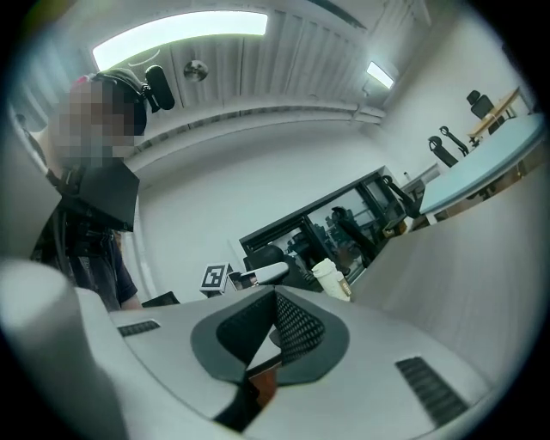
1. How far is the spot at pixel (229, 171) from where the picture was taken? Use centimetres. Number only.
149.6
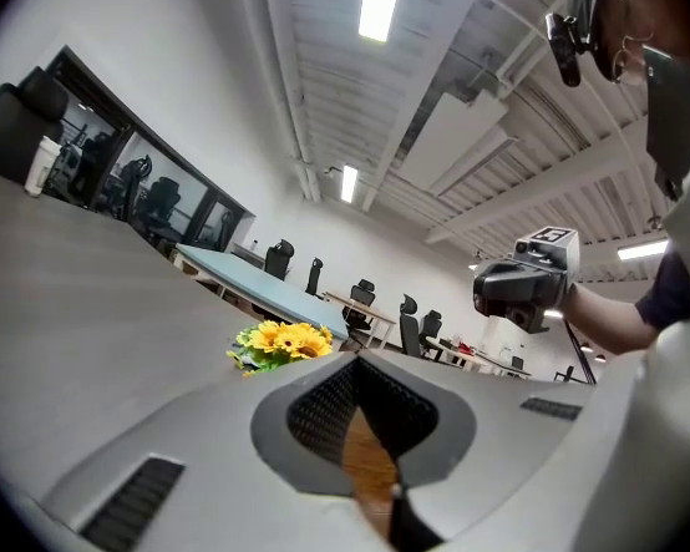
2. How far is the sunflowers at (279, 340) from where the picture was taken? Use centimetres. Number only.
27.5
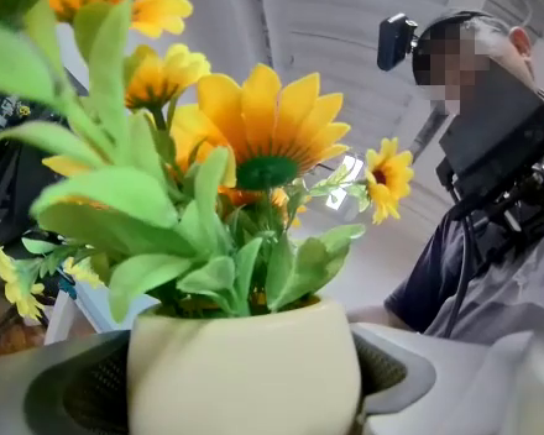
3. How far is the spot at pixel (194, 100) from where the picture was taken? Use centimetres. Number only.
143.9
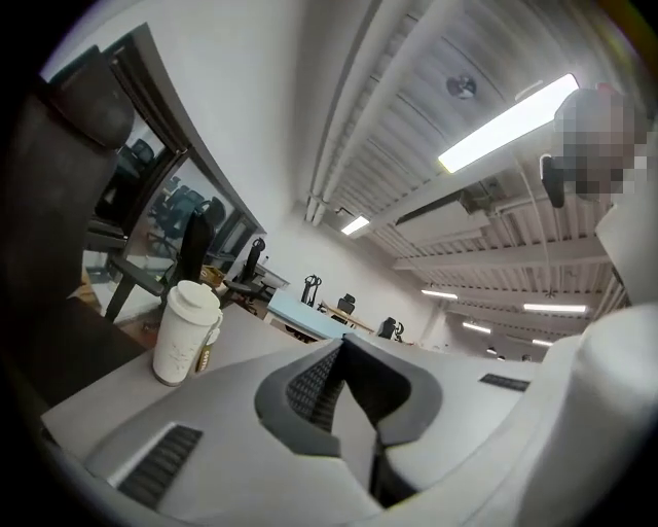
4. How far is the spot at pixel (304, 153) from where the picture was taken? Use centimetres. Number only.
219.7
